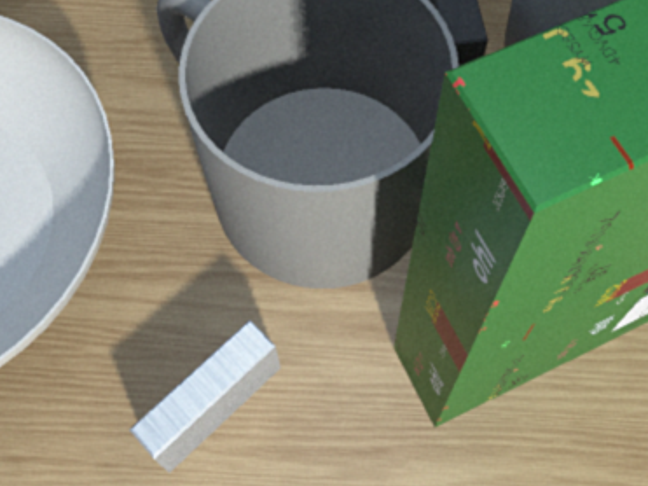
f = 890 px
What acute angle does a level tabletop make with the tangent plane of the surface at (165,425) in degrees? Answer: around 0°
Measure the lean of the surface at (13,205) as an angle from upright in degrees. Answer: around 90°
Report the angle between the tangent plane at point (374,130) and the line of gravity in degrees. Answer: around 90°
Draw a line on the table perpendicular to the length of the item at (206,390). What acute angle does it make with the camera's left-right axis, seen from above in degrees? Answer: around 48°
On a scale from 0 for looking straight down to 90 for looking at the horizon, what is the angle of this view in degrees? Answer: around 23°
